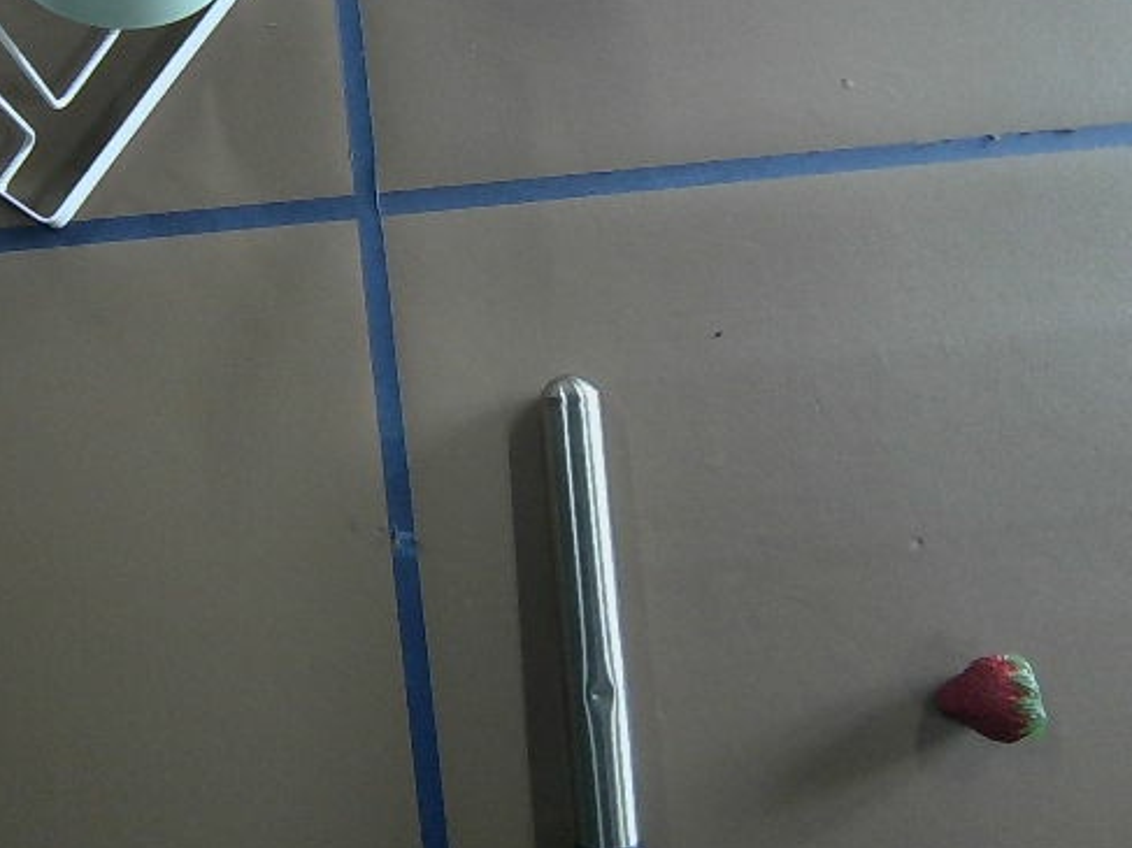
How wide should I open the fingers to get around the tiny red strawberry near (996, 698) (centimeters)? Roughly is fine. Just about 4 centimeters.
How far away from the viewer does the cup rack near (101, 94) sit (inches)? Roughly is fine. The cup rack near (101, 94) sits about 17 inches away.
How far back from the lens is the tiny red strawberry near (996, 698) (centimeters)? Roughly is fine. It's about 40 centimeters away.
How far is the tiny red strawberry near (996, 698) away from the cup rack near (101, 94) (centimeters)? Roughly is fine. I'd say 41 centimeters.
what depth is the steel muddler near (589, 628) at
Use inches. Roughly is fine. About 16 inches from the camera.
